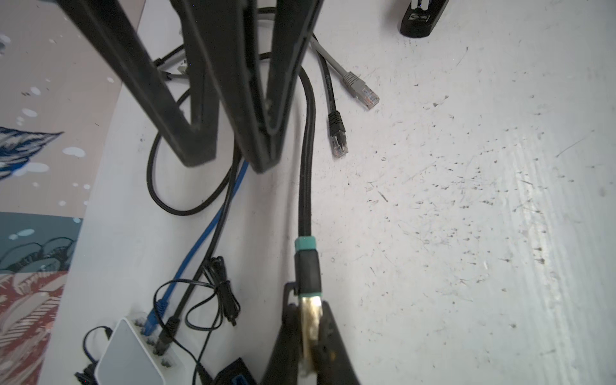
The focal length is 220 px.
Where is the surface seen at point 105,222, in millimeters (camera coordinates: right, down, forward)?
(-324, 52, 348)

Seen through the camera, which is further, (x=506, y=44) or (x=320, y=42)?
(x=320, y=42)

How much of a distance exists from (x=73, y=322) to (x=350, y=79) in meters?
0.493

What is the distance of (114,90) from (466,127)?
63.8 centimetres

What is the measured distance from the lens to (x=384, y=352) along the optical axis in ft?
0.521

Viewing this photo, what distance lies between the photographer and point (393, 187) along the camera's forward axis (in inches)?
7.24

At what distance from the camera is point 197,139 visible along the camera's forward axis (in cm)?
8.8

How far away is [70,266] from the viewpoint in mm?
391

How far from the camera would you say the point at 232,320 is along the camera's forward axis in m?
0.198

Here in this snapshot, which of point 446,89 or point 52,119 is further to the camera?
point 52,119

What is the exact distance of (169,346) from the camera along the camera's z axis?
23.8cm

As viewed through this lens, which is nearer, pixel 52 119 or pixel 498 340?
pixel 498 340

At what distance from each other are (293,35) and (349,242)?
0.152 metres

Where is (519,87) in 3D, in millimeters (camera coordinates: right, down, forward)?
(163, -71, 164)

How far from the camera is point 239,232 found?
237 millimetres

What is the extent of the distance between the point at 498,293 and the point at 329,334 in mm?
138

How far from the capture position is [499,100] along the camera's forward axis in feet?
0.550

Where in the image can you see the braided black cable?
(305,167)
